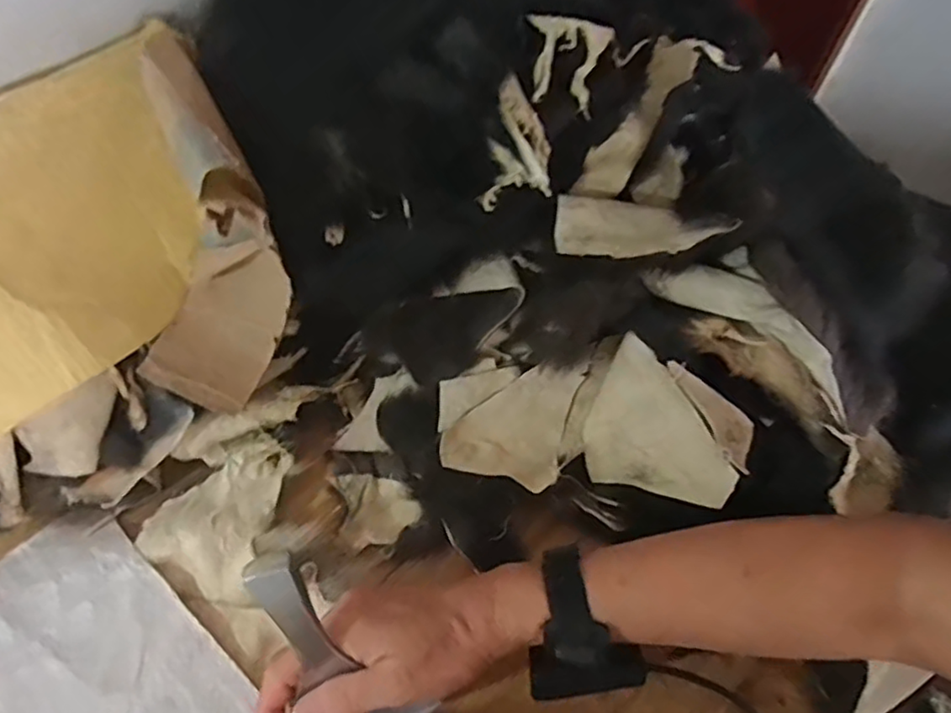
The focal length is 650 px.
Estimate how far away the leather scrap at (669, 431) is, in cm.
44.0
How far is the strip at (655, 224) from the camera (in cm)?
44.2
